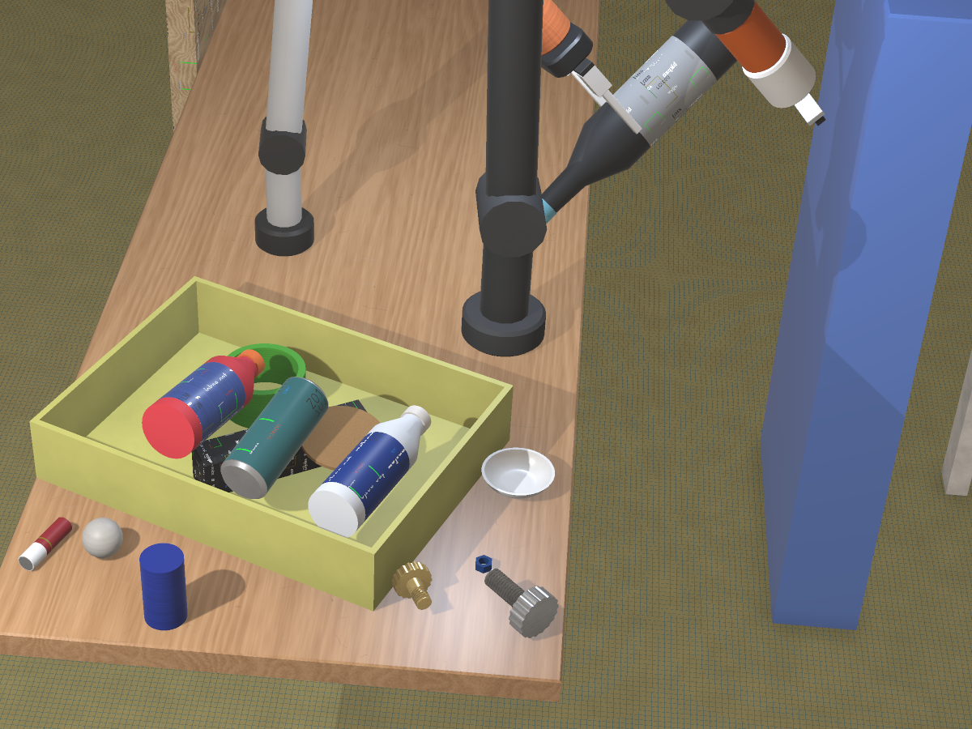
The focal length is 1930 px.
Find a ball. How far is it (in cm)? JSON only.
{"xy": [102, 538], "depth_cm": 188.7}
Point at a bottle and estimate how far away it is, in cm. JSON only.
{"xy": [368, 473], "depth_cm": 189.2}
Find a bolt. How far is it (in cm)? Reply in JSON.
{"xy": [413, 583], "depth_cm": 186.6}
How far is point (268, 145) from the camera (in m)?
2.255
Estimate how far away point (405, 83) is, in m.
2.702
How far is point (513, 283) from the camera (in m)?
2.166
